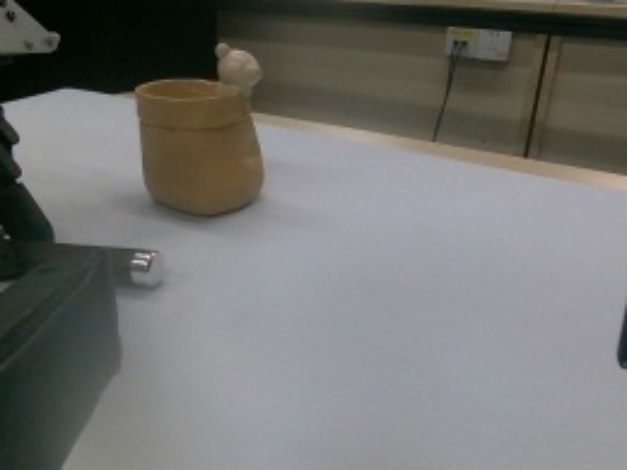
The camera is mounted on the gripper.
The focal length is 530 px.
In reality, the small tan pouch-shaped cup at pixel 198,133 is 7.4 cm wide.
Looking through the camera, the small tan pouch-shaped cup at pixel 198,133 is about 32.6 cm away.
